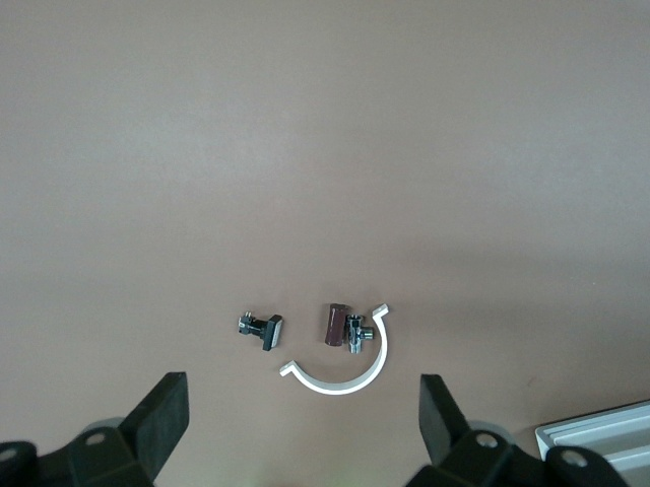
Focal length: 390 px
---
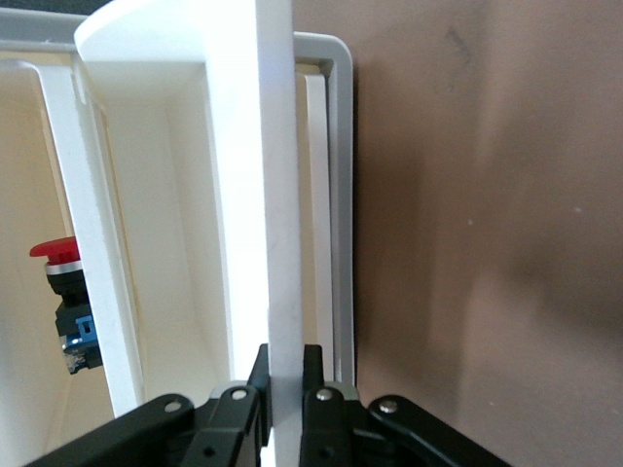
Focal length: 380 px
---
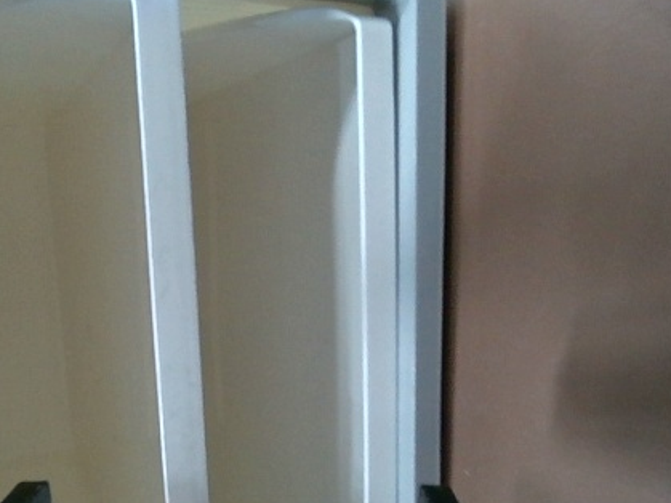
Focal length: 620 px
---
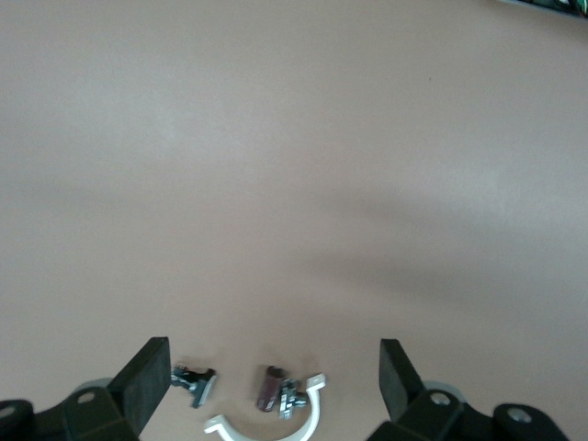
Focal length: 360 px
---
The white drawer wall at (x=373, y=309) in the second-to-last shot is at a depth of 198mm.
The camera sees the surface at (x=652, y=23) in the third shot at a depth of 144mm.
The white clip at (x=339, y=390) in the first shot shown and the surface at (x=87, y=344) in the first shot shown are 422mm apart.
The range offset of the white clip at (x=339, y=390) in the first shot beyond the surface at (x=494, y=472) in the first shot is 534mm.
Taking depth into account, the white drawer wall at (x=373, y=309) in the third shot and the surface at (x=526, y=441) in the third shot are 58mm apart.
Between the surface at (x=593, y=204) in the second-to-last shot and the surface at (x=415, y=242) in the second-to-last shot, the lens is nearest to the surface at (x=593, y=204) in the second-to-last shot.
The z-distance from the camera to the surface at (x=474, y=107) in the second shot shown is 156mm.
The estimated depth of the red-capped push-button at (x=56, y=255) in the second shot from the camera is 212mm.
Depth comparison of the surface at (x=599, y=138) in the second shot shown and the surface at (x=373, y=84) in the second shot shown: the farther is the surface at (x=373, y=84) in the second shot shown.
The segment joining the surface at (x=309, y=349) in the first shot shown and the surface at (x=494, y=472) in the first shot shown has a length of 561mm.
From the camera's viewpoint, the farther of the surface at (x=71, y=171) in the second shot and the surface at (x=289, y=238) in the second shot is the surface at (x=71, y=171) in the second shot.
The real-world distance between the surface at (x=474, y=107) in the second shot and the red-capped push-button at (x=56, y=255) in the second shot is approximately 229mm.
